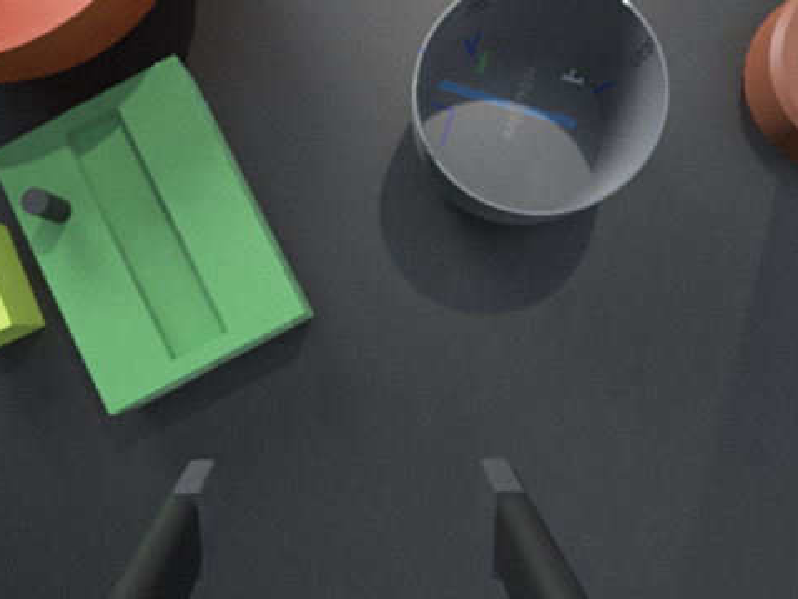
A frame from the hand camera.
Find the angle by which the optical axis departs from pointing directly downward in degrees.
around 4°
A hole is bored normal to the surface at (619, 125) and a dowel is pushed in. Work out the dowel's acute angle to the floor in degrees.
around 12°
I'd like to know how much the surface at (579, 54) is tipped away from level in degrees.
around 76°
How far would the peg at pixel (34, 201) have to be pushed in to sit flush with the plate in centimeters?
around 1.8 cm
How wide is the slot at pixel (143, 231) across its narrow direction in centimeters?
around 2.8 cm
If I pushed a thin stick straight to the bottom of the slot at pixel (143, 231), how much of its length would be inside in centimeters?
around 0.7 cm
